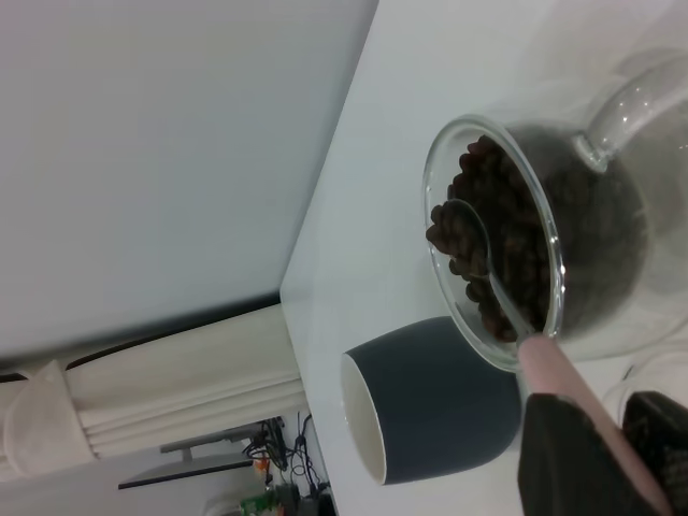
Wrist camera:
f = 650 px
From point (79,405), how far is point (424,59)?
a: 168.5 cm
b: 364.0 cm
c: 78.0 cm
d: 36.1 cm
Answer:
c
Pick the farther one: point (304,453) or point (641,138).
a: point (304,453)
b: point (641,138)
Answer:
a
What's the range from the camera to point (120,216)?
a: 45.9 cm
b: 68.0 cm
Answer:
b
